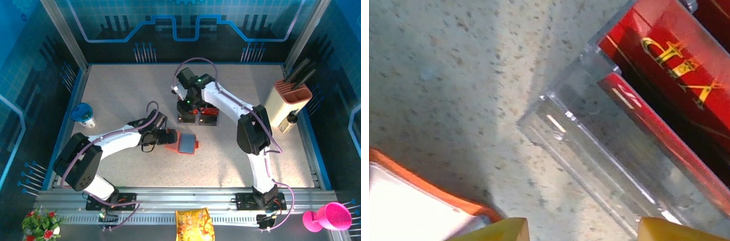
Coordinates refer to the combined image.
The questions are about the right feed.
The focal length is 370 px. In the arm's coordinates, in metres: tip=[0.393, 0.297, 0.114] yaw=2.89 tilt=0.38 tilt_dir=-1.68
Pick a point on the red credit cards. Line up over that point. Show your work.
Red credit cards: pixel (725, 87)
Going straight down, the gripper lands at: (592, 149)
Error right in the picture ≈ 0.039 m
Error up in the picture ≈ 0.037 m
Picture right, in the arm's axes = (cos(yaw), sin(yaw)) = (cos(2.89), sin(2.89)) = (-0.969, 0.249)
Picture up, in the arm's axes = (-sin(yaw), cos(yaw)) = (-0.249, -0.969)
Move = error right · picture right + error up · picture up = 0.039 · (-0.969, 0.249) + 0.037 · (-0.249, -0.969) = (-0.047, -0.026) m
Goal = tip + move = (0.393, 0.297) + (-0.047, -0.026) = (0.346, 0.271) m
Length of the move = √((-0.047)² + (-0.026)²) = 0.054 m
Already lined up (within 0.02 m)? 0.054 ≥ 0.02, so no
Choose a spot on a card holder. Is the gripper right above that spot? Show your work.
Card holder: pixel (696, 74)
Going straight down, the gripper lands at: (592, 149)
Error right in the picture ≈ 0.032 m
Error up in the picture ≈ 0.040 m
Picture right, in the arm's axes = (cos(yaw), sin(yaw)) = (cos(2.89), sin(2.89)) = (-0.969, 0.249)
Picture up, in the arm's axes = (-sin(yaw), cos(yaw)) = (-0.249, -0.969)
Move = error right · picture right + error up · picture up = 0.032 · (-0.969, 0.249) + 0.040 · (-0.249, -0.969) = (-0.041, -0.031) m
Goal = tip + move = (0.393, 0.297) + (-0.041, -0.031) = (0.352, 0.266) m
Length of the move = √((-0.041)² + (-0.031)²) = 0.051 m
Lined up (within 0.02 m)? 0.051 ≥ 0.02, so no
